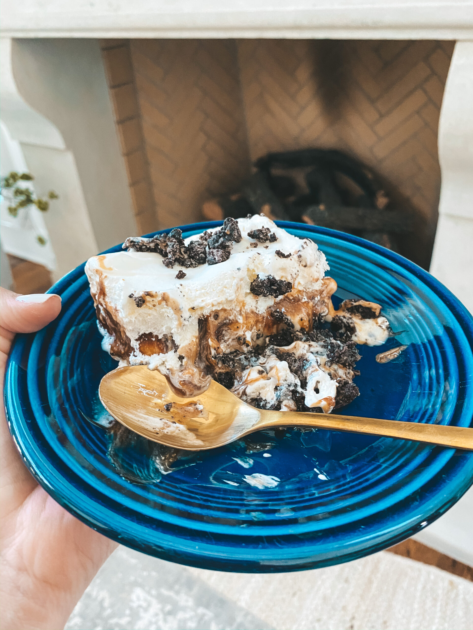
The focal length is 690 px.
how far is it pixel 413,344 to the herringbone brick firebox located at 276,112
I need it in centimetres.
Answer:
110.2 centimetres.
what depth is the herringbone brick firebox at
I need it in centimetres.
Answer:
183.9 centimetres.
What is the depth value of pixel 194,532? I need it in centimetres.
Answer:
75.1 centimetres.
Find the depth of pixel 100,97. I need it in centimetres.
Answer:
168.1 centimetres.
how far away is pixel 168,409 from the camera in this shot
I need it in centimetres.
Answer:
86.3 centimetres.
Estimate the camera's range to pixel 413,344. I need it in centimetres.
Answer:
91.2 centimetres.
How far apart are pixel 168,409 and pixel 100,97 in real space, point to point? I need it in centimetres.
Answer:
107.5 centimetres.
